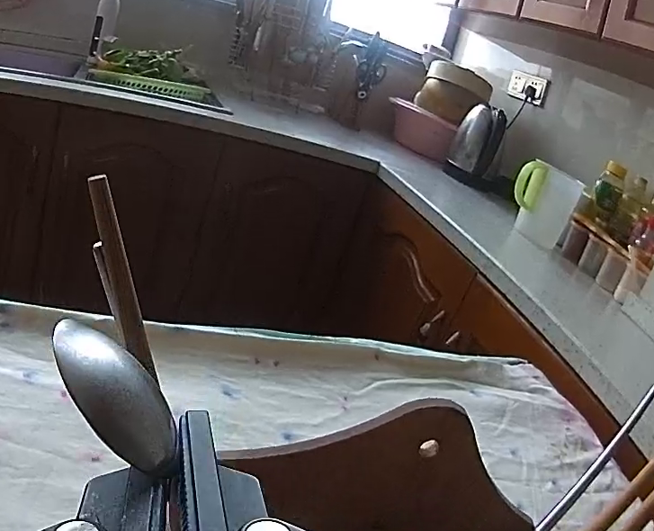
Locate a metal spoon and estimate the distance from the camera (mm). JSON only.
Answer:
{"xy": [117, 403], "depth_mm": 85}

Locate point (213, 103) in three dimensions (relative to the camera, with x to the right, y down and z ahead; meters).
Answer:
(-0.251, -0.378, 1.240)

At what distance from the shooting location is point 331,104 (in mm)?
1587

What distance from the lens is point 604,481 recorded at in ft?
1.664

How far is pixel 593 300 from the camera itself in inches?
36.51

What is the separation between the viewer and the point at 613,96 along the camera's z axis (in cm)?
129.6

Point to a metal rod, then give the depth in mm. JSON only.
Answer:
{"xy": [579, 482], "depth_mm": 192}

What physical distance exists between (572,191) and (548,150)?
17.58 inches

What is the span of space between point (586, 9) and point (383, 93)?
768 mm

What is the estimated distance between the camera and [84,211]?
3.644 feet

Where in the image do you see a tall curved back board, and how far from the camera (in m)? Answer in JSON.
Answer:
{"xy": [373, 489], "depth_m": 0.170}

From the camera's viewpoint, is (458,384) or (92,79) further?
(92,79)

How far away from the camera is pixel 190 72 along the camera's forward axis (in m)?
1.284

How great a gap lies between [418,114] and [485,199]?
0.373 meters

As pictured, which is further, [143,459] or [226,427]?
[226,427]

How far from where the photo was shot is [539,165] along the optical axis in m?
1.088

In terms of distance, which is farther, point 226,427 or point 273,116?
point 273,116

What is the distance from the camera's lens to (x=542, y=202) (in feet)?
3.656

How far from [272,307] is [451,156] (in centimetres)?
63.7

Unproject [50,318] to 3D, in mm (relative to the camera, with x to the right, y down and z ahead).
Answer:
(-217, 42, 399)
